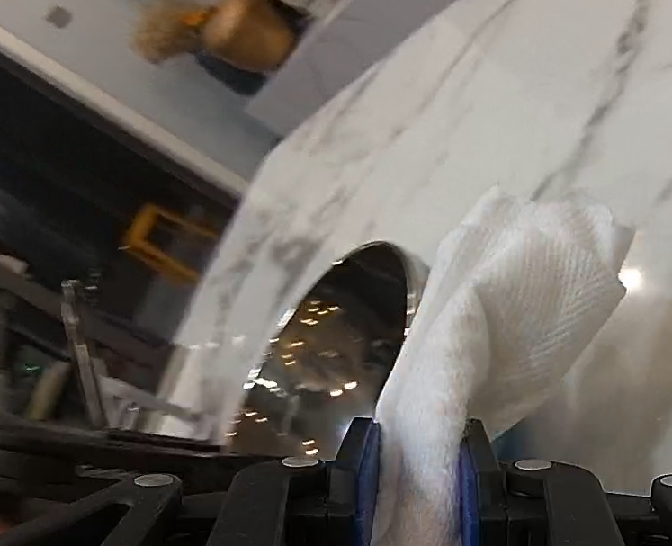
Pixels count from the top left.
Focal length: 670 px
Find out if the point at (251, 93) is farther than 900cm from the camera
Write 1 for yes and 0 for no. Answer: 0
Find out if the point at (26, 135) is farther than 200cm from the camera
Write 1 for yes and 0 for no. Answer: 1
Find out if the point at (298, 152) is farther than 200cm from the camera
Write 1 for yes and 0 for no. Answer: 0
Find out if the point at (621, 22) is farther than 100cm from the camera
Write 1 for yes and 0 for no. Answer: 0
